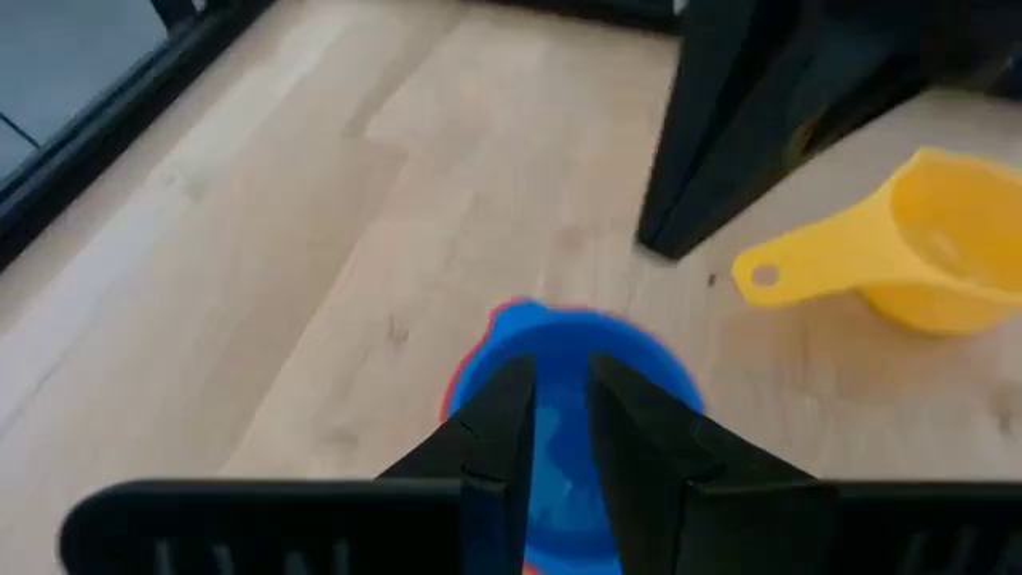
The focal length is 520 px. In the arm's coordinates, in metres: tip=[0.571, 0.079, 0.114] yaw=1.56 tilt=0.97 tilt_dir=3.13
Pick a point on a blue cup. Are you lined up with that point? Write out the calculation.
Blue cup: at (559, 336)
Going straight down, the gripper lands at: (540, 505)
Gap right in the picture ≈ 0.004 m
Gap up in the picture ≈ 0.033 m
Picture right, in the arm's axes = (cos(yaw), sin(yaw)) = (cos(1.56), sin(1.56)) = (0.011, 1.000)
Picture up, in the arm's axes = (-sin(yaw), cos(yaw)) = (-1.000, 0.011)
Move = gap right * picture right + gap up * picture up = 0.004 * (0.011, 1.000) + 0.033 * (-1.000, 0.011) = (-0.033, 0.004) m
New position = tip + move = (0.571, 0.079) + (-0.033, 0.004) = (0.538, 0.083) m
Length of the move = sqrt((-0.033)^2 + 0.004^2) = 0.033 m
Lined up (within 0.02 m)? 0.033 >= 0.02, so no
